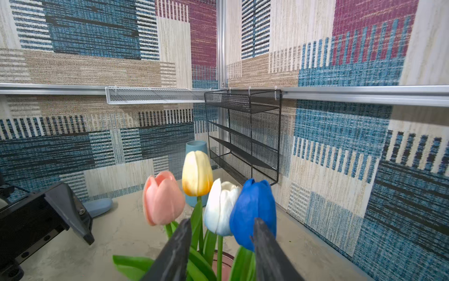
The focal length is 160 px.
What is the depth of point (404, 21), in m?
0.280
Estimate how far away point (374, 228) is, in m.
0.366
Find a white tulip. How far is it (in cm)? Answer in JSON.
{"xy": [225, 192], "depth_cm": 14.0}
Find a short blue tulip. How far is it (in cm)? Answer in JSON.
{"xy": [255, 204], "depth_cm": 10.0}
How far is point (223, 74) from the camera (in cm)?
80.0
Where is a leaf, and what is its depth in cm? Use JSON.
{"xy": [211, 240], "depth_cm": 16.5}
